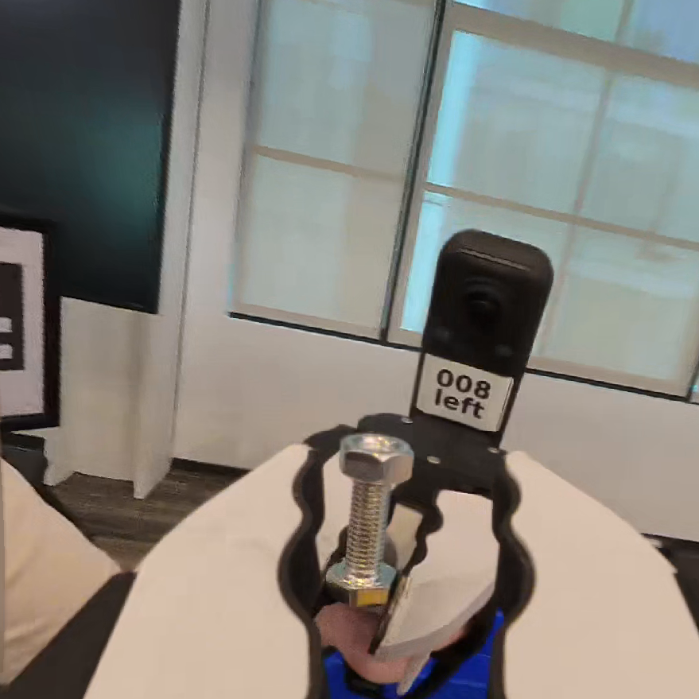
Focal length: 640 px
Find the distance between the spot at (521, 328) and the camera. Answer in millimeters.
approx. 255 mm
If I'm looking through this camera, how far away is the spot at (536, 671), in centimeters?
approx. 7 cm
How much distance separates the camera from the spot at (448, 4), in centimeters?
approx. 295 cm
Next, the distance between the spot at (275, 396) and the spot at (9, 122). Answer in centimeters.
approx. 173 cm
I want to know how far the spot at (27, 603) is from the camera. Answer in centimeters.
approx. 40 cm
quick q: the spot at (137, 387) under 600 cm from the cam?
yes
